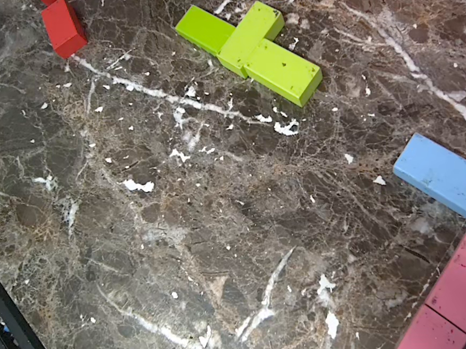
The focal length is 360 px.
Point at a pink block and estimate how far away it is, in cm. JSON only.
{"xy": [464, 291], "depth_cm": 21.6}
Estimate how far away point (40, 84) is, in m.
0.380
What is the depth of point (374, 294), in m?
0.241
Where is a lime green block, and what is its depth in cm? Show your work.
Pixel: (275, 68)
Endpoints: (272, 90), (294, 53)
Size in the image = sqrt((294 - 272)**2 + (90 - 53)**2) = 43 px
Physical size ~ 3.4 cm
Depth = focal length * physical size / size in the image = 360 * 3.4 / 43 = 28.5 cm
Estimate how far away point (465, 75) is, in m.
0.271
